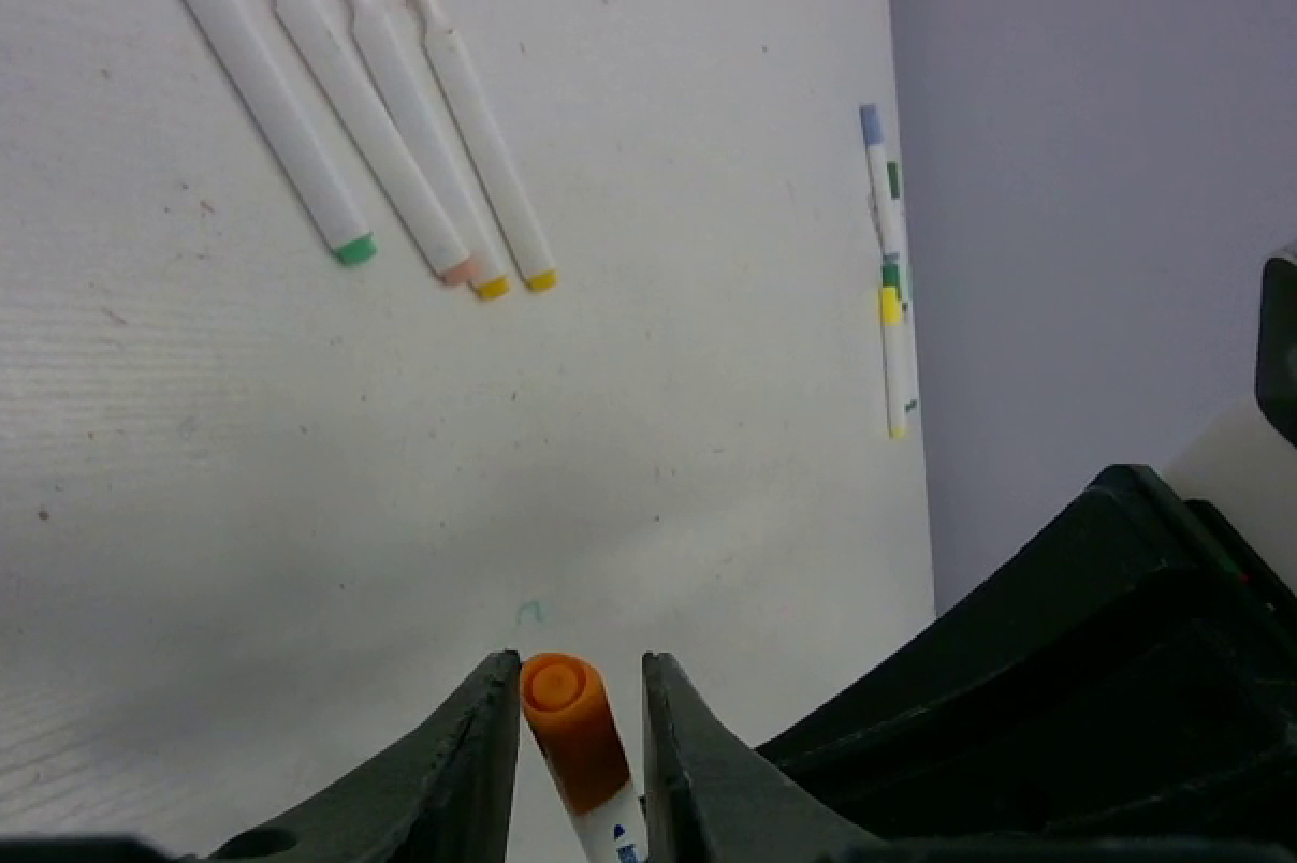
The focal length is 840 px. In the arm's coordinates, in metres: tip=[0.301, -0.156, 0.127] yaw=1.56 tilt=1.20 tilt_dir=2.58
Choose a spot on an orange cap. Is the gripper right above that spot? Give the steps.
Orange cap: at (565, 707)
Spot straight below the gripper: (228, 634)
Error right in the picture ≈ -0.024 m, ignoring height (the point only appears right of the landing spot because of the viewpoint)
Error up in the picture ≈ -0.004 m
Picture right, in the arm's axes = (cos(yaw), sin(yaw)) = (cos(1.56), sin(1.56)) = (0.011, 1.000)
Picture up, in the arm's axes = (-sin(yaw), cos(yaw)) = (-1.000, 0.011)
Move = error right * picture right + error up * picture up = -0.024 * (0.011, 1.000) + (-0.004) * (-1.000, 0.011) = (0.004, -0.024) m
Goal = tip + move = (0.301, -0.156) + (0.004, -0.024) = (0.305, -0.180) m
Length of the move = sqrt(0.004^2 + (-0.024)^2) = 0.024 m
Lined up (within 0.02 m)? 0.024 >= 0.02, so no
